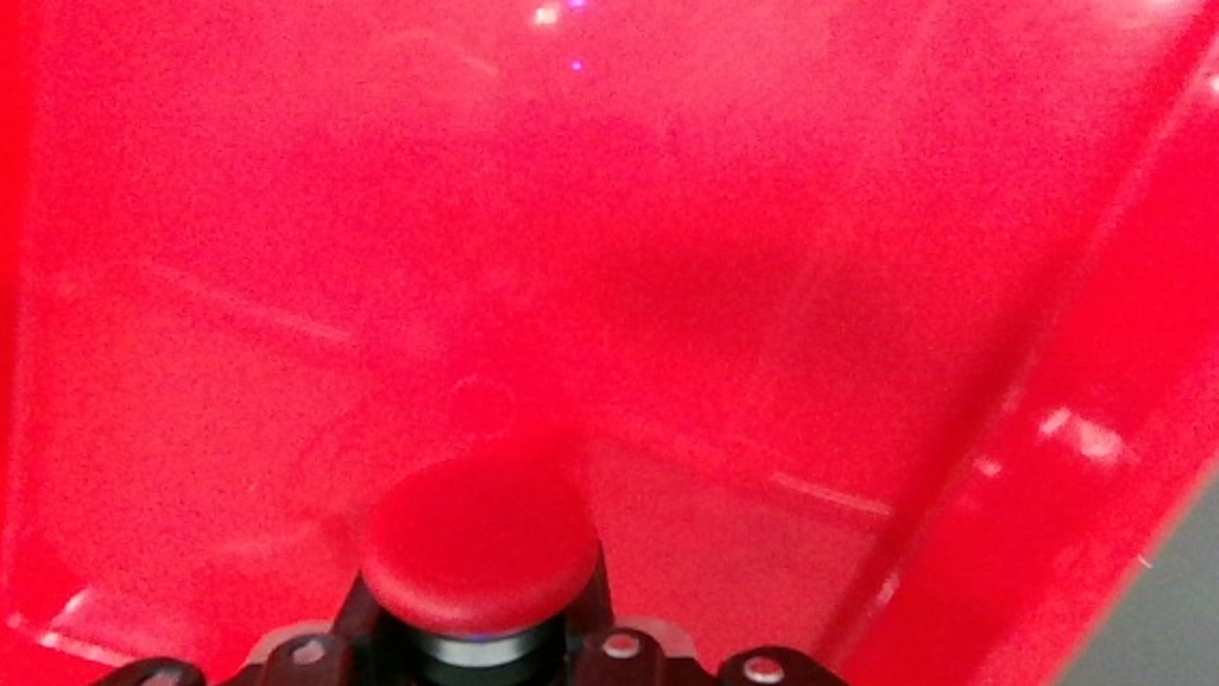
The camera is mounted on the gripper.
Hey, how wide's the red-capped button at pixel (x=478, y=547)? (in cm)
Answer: 3.7 centimeters or so.
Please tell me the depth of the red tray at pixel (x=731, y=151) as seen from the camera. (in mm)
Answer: 167 millimeters.
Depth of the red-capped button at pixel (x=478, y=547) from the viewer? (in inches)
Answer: Close to 5.0 inches.
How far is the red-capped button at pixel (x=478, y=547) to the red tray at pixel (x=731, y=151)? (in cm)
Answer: Roughly 9.2 centimeters in a straight line.
